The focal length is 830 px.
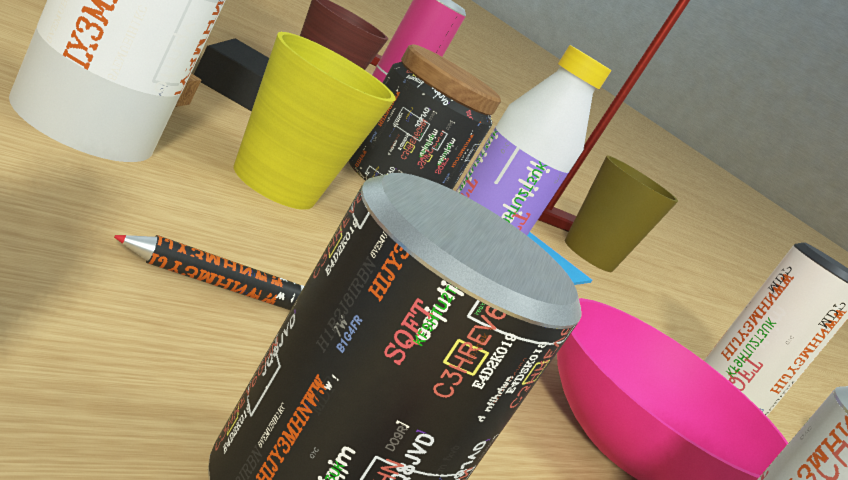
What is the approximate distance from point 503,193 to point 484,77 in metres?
1.230

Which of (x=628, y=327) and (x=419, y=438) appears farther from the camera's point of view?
(x=628, y=327)

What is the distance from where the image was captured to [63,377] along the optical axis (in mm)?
264

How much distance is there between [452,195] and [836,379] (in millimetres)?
819

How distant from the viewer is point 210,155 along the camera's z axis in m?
0.501

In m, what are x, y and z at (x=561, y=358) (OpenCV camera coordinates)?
(0.071, 0.062, 0.429)

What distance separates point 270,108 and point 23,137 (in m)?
0.133

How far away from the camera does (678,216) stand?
1.420 metres

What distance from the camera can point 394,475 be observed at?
0.741 feet

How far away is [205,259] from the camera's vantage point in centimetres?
35.7

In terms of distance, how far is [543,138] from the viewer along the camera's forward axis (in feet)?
1.619

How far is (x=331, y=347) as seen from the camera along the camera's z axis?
0.729ft

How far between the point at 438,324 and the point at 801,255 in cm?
39.1

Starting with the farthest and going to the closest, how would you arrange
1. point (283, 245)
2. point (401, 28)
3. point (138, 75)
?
point (401, 28)
point (283, 245)
point (138, 75)

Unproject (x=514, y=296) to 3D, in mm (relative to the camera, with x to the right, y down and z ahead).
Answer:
(23, 14, 211)

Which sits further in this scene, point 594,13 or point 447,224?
point 594,13

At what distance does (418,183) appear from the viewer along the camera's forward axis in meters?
0.253

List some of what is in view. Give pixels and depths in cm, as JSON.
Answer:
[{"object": "jar", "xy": [428, 121], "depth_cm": 59.8}, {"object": "bottle", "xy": [536, 143], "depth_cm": 49.5}]
